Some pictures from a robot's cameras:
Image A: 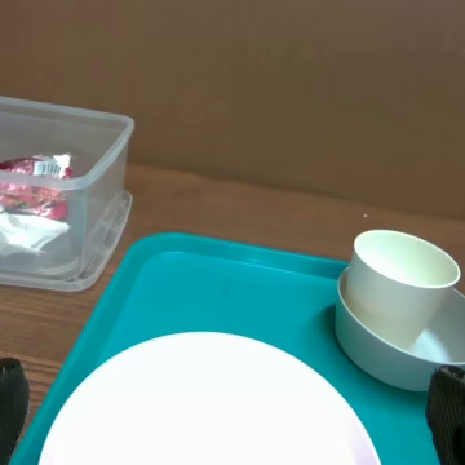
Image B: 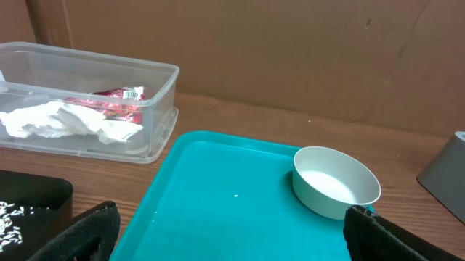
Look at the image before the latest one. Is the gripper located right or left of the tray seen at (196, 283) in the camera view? right
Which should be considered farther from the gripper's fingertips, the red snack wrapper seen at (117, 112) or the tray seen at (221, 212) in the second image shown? the red snack wrapper
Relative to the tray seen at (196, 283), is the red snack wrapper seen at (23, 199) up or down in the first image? up
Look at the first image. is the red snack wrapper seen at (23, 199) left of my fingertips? yes
